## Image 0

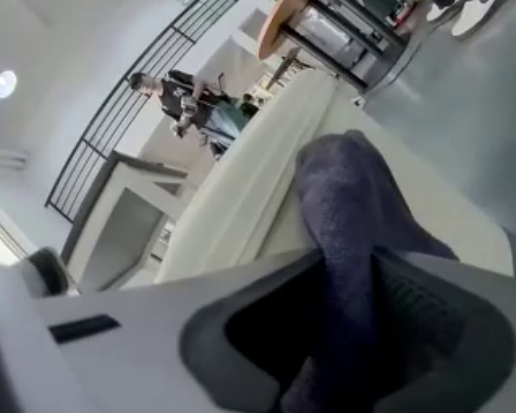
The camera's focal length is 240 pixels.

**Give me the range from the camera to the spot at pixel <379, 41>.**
That's 1.74m.

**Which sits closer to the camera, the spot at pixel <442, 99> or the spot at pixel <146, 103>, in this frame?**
Pretty sure it's the spot at pixel <442, 99>.

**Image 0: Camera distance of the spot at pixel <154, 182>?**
Its depth is about 1.11m.

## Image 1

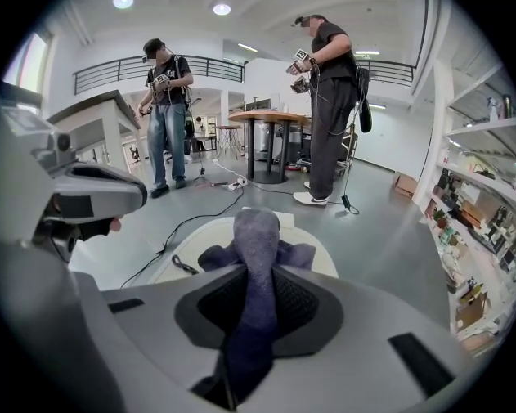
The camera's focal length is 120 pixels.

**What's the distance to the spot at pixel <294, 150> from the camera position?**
Roughly 1.80m from the viewpoint.

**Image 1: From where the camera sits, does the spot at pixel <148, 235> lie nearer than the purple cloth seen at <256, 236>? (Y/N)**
N

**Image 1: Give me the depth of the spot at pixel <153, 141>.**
That's 0.99m.

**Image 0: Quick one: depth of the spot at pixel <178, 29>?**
Maybe 4.82m.

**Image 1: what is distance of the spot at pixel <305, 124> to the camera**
1.22m, roughly.

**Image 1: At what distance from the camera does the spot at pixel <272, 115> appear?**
Depth: 0.96m.

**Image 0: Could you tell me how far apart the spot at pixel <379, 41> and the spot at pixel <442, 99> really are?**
Around 1.79m, point to point.

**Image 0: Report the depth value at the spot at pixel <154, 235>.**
The spot at pixel <154, 235> sits about 1.86m away.

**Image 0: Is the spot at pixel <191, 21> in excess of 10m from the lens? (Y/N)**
N

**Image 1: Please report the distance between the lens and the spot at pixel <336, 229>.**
Its depth is about 0.78m.

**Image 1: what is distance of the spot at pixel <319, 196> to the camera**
Looks like 0.97m.

